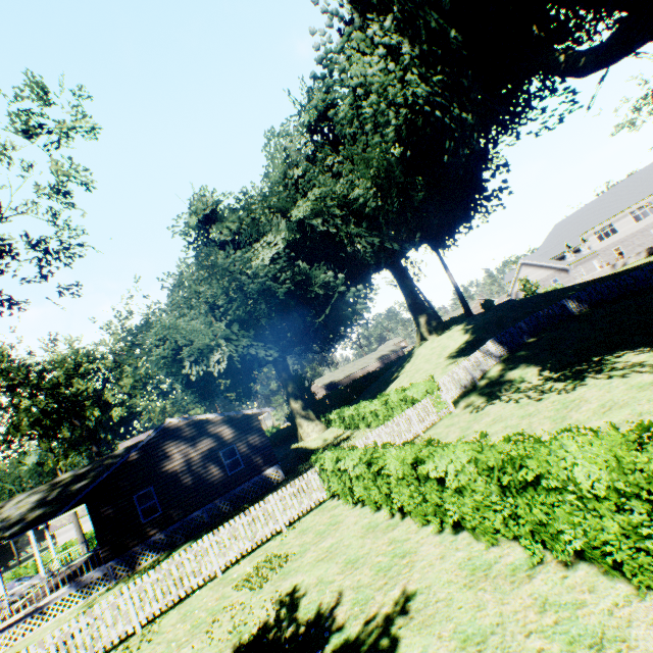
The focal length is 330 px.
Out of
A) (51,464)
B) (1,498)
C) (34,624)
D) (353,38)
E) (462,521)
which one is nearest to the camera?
(462,521)

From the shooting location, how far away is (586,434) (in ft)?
16.1

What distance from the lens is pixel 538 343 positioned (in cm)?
1934

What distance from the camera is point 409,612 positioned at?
5.62 metres

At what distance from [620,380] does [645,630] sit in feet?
31.0

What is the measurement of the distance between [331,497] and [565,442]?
434 inches

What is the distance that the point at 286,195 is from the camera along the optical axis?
27.7 m

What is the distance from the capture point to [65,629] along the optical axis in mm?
9406

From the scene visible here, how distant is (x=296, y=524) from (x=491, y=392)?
37.4ft

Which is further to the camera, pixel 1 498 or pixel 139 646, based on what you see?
pixel 1 498

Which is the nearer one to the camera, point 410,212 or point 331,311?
point 331,311

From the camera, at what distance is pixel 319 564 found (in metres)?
8.66

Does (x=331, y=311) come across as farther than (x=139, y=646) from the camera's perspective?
Yes

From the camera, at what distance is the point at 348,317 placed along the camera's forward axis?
92.7ft

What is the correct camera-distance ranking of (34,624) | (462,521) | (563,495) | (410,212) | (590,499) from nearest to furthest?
(590,499) < (563,495) < (462,521) < (34,624) < (410,212)

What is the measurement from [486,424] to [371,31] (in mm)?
15363

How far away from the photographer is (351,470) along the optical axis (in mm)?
10555

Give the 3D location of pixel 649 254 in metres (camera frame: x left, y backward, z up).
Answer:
(-40.37, -40.81, 8.99)

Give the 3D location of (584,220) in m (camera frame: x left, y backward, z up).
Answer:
(-43.45, -55.06, 17.81)

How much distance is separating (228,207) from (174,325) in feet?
36.5

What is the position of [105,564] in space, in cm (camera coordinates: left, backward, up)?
(1150, -1700, -1240)

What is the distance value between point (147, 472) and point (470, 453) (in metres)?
19.5

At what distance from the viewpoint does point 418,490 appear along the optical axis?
7.50 m
